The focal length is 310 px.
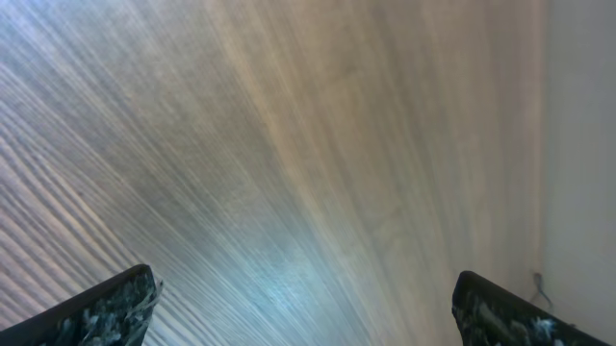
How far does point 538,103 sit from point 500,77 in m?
0.109

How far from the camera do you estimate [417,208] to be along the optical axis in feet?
1.170

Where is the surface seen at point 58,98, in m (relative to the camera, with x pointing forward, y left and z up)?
(0.168, 0.136, 0.041)

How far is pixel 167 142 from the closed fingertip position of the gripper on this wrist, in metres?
0.151

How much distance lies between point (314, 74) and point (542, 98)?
14.46 inches

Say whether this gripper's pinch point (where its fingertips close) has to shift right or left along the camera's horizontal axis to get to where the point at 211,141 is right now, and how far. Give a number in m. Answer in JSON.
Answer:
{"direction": "left", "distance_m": 0.067}

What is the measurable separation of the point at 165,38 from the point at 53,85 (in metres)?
0.064

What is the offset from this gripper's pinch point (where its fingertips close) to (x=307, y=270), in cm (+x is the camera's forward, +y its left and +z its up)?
(20.4, 0.0, -5.9)

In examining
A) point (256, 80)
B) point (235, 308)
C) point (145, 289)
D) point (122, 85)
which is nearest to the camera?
point (145, 289)

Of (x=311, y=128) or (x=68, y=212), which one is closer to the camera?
(x=68, y=212)

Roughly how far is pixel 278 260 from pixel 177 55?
183 millimetres

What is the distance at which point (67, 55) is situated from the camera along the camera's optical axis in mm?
165

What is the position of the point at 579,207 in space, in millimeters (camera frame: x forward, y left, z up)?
(495, -436, -53)

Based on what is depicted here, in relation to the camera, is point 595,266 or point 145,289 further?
point 595,266

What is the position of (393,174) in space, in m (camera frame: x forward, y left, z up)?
(0.320, -0.087, 0.000)

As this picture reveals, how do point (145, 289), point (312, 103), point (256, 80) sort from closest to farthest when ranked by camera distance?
point (145, 289), point (256, 80), point (312, 103)

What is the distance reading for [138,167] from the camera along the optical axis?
19.9 centimetres

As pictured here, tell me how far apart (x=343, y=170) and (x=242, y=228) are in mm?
103

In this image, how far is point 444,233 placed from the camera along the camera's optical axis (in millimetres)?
402

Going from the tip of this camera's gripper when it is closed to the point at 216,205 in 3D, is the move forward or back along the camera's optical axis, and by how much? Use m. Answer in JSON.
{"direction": "forward", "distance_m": 0.138}

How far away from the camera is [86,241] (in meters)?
0.196

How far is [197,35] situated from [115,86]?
5.8cm

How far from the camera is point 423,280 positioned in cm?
41.1

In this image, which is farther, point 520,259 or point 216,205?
point 520,259

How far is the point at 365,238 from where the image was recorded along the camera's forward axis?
327mm

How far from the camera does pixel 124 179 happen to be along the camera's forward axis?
19.6cm

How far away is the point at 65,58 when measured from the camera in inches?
6.50
